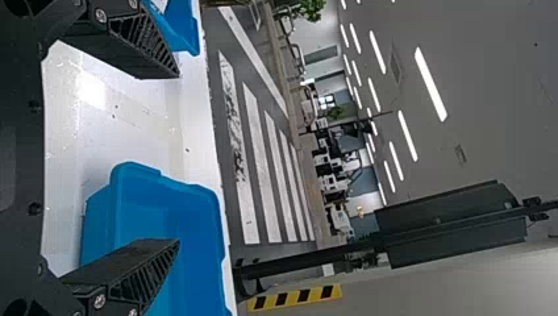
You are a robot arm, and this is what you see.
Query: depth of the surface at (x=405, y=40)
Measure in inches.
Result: about 189.1 in
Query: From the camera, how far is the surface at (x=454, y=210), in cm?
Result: about 154.9 cm
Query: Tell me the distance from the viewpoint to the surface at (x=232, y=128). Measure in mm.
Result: about 3131 mm
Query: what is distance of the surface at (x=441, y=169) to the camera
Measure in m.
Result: about 4.884 m
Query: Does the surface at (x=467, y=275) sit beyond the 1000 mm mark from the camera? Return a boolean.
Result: true
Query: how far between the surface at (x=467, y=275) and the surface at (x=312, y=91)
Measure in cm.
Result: about 618.8 cm
